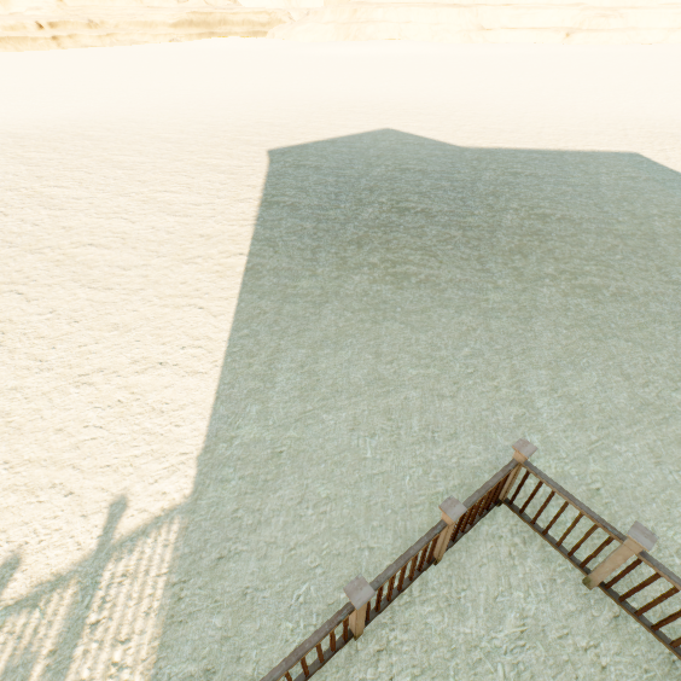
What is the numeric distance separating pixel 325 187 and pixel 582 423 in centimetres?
997

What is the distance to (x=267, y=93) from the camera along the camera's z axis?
27.3 m

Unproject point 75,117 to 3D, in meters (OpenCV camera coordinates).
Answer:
(-14.21, -11.92, 20.92)

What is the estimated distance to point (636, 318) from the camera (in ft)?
22.7

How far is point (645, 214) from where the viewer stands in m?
10.5

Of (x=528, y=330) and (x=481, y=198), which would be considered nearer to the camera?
(x=528, y=330)

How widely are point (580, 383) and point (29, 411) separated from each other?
7.81 meters

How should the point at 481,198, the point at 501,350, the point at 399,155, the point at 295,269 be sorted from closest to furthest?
1. the point at 501,350
2. the point at 295,269
3. the point at 481,198
4. the point at 399,155

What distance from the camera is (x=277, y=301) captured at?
24.1 feet

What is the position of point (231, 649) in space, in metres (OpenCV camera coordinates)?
(-0.93, 2.64, 3.25)

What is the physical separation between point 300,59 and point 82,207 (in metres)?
48.3

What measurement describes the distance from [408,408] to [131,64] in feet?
183

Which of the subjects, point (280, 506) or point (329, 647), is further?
point (280, 506)

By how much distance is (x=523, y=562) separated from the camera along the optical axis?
12.4ft

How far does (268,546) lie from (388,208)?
934cm

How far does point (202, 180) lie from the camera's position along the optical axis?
12828 mm

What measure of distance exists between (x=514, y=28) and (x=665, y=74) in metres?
43.9

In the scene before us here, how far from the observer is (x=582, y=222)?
1013cm

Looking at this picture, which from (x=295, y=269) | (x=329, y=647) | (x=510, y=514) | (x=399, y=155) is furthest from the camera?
(x=399, y=155)

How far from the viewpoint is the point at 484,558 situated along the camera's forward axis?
381cm

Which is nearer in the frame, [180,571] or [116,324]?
[180,571]

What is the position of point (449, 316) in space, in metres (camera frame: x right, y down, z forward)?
(1.96, -0.41, 6.95)

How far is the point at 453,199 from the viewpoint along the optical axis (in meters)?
11.4
